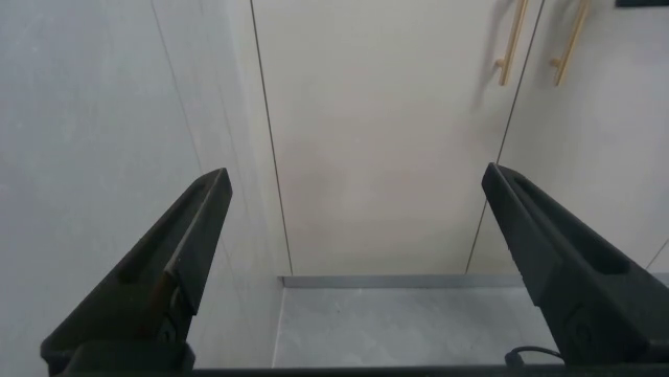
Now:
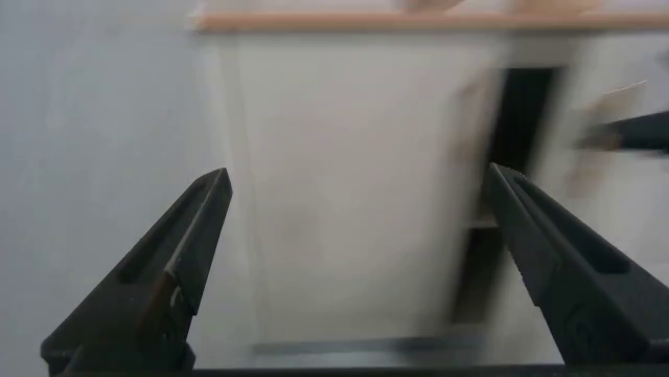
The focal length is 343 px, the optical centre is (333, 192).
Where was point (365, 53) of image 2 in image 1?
out of view
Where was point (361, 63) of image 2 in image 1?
out of view
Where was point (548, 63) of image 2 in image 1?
out of view
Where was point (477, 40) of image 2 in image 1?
out of view
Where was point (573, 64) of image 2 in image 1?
out of view
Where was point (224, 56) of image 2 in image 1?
out of view
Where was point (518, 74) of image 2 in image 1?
out of view
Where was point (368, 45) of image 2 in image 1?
out of view
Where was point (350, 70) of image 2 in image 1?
out of view
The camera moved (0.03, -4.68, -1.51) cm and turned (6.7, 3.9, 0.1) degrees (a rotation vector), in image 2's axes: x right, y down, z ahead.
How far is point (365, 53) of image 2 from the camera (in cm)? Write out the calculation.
In image 1: out of view, so can't triangulate
Depth by eye ≈ 58.4 cm
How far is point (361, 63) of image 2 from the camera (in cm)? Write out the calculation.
In image 1: out of view, so can't triangulate
Depth by eye ≈ 59.1 cm
